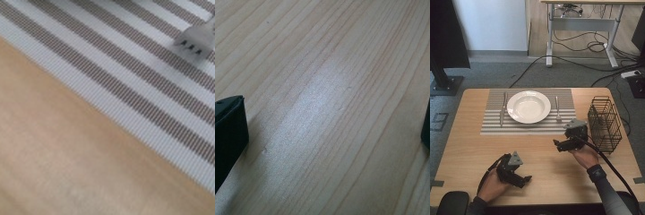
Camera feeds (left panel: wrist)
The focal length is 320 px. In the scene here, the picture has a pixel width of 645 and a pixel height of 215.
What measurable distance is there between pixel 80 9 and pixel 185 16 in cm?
8.0

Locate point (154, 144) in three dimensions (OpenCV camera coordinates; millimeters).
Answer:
(26, 21, 191)

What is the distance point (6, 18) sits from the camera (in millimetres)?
214

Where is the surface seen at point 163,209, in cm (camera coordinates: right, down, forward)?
(2.8, 5.3, 17.4)

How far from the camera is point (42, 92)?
0.192 meters

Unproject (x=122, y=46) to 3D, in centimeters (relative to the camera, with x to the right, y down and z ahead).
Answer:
(1.0, -4.2, 22.2)

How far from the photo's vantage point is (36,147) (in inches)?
6.89

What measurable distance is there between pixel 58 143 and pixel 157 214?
0.063m

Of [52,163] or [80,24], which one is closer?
[52,163]

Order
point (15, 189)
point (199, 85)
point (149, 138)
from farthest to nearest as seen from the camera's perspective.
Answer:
point (199, 85)
point (149, 138)
point (15, 189)

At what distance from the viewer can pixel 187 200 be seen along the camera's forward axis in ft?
0.589

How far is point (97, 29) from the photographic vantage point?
0.740 feet

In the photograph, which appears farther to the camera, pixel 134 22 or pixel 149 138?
pixel 134 22

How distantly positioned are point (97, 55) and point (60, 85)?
3.5 centimetres

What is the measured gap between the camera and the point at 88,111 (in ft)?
0.630

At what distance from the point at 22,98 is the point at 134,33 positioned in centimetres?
9.4

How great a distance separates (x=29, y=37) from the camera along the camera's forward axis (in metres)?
0.210

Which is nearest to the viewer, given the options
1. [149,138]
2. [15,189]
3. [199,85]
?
[15,189]

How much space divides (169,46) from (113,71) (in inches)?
1.91

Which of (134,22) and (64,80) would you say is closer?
(64,80)

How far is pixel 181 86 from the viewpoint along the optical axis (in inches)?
8.47

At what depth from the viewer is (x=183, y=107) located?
0.208 m

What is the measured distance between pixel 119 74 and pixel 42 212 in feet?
0.319
